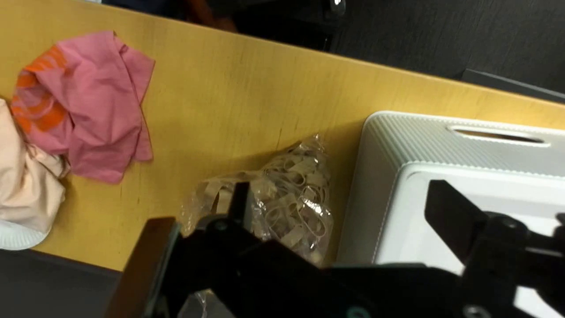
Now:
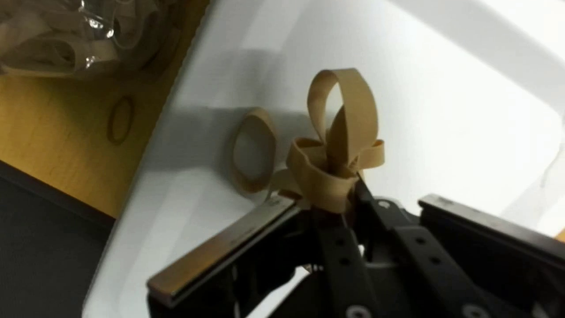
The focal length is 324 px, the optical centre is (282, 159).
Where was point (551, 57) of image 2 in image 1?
out of view
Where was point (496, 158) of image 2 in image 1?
out of view
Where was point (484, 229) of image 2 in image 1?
on the gripper
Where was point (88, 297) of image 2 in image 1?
out of view
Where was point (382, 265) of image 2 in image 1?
on the gripper
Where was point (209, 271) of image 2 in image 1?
on the gripper
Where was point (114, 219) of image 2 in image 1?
out of view
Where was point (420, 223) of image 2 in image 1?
on the gripper
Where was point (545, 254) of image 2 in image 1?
on the gripper
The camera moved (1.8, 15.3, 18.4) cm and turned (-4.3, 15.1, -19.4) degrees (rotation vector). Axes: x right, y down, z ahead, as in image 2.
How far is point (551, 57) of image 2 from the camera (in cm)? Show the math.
Match in image 1: out of view, so can't triangulate
Estimated depth ~ 17.8 cm
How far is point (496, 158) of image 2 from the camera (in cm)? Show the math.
Match in image 1: out of view, so can't triangulate
Estimated depth ~ 20.3 cm
